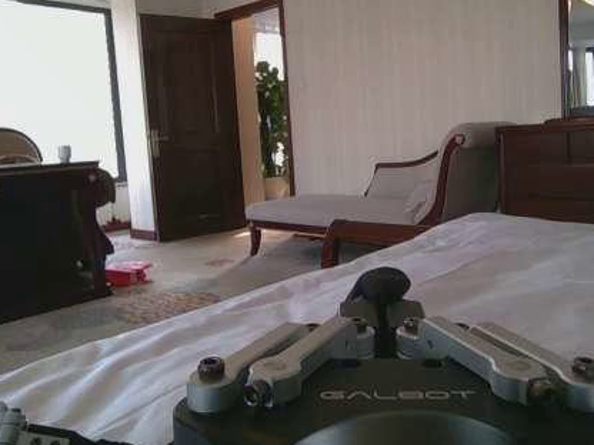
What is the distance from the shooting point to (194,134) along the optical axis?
199.86 inches

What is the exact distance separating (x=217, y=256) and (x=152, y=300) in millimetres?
1026

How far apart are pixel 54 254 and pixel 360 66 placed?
240.2 centimetres

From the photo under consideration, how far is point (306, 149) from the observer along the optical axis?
15.096 ft

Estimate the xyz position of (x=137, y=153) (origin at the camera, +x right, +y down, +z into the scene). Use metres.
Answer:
(-1.372, -0.610, 4.973)

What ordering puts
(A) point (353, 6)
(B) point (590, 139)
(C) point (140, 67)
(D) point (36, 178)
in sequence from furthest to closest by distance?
(C) point (140, 67)
(A) point (353, 6)
(D) point (36, 178)
(B) point (590, 139)

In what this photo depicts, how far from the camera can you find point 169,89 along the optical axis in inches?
192.39

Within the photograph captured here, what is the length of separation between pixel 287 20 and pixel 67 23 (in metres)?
2.194

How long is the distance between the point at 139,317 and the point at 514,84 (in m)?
2.528

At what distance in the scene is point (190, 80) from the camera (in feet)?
16.410

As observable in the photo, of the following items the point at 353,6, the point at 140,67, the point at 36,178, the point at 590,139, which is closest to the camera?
the point at 590,139

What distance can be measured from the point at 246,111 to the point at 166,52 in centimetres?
93.3

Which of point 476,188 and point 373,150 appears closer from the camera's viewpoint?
point 476,188

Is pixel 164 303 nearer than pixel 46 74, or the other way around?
pixel 164 303

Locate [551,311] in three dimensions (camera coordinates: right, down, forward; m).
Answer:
(0.357, 0.126, 0.762)

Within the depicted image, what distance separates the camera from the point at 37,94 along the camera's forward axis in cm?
516.5

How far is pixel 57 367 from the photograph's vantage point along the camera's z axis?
73.8 centimetres

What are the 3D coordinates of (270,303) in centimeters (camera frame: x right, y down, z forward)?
(-4.2, 13.3, 95.0)

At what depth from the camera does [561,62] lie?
3008 millimetres

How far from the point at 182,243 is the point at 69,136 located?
158.0 cm

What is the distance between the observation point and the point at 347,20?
4096 mm

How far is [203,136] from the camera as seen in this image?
5.126 metres

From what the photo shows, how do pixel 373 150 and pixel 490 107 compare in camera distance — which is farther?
pixel 373 150
